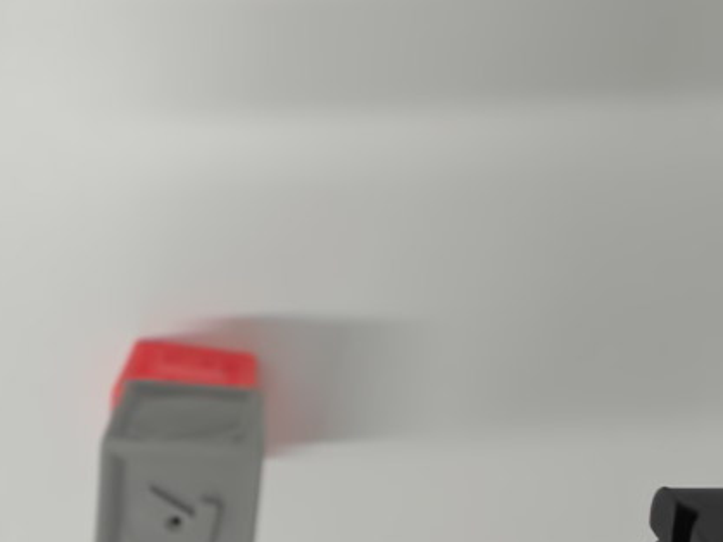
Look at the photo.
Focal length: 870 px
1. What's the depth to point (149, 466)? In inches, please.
I'd say 11.2 inches.
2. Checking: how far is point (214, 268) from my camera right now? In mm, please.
Estimated at 375 millimeters.
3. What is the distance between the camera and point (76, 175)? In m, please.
It's about 0.359 meters away.
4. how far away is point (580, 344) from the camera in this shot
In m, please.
Point (580, 344) sits about 0.396 meters away.
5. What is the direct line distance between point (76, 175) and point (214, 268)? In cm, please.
My estimate is 6.9 centimeters.
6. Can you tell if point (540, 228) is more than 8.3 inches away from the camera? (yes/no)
Yes
